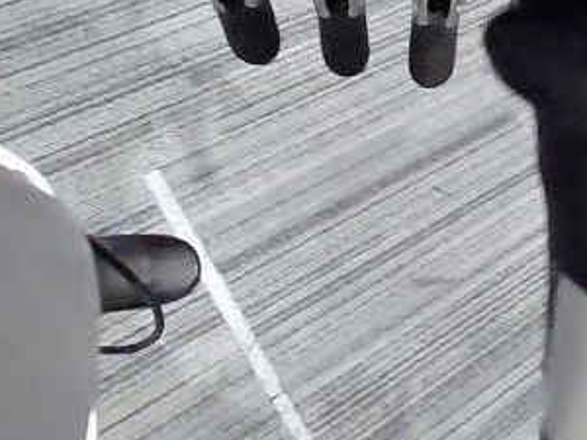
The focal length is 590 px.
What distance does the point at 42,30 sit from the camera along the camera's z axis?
628 millimetres

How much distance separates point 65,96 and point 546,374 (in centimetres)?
61.7

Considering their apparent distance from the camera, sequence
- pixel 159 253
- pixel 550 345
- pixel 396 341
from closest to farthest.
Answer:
pixel 550 345, pixel 159 253, pixel 396 341

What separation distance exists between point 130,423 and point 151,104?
0.992 ft

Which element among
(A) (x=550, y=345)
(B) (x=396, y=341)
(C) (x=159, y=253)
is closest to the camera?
(A) (x=550, y=345)

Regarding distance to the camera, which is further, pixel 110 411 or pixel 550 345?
pixel 110 411

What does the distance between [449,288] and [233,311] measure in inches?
8.94

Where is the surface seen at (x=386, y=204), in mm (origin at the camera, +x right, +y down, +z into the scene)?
(101, -17, 641)

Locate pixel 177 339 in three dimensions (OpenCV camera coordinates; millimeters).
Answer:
(-105, 112, 601)

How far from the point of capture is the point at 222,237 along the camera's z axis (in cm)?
61.9

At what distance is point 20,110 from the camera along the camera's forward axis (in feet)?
2.021

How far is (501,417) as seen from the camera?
2.032ft

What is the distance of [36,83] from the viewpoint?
621 millimetres

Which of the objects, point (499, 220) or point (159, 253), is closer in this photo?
point (159, 253)

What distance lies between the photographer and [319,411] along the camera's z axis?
1.982 feet

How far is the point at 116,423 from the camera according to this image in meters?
0.586

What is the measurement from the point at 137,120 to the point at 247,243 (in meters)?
0.162

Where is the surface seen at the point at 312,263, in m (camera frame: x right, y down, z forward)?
(0.021, 0.045, 0.624)

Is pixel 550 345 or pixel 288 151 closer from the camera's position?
pixel 550 345

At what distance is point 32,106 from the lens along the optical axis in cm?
61.8

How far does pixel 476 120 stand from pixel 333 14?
1.769ft

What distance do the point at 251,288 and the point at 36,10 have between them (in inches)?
13.43

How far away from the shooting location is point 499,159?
66.3 cm
